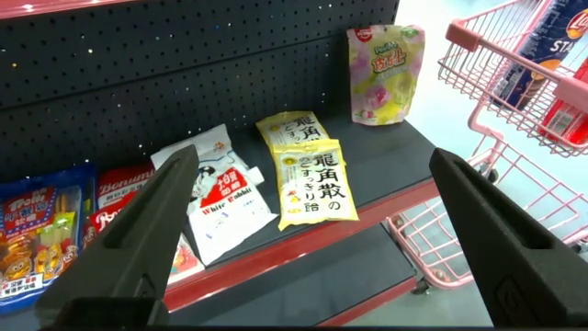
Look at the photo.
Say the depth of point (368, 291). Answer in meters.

0.809 m

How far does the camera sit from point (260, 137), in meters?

0.640 m

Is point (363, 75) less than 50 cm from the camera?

no

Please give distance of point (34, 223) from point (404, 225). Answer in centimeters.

88.9 cm

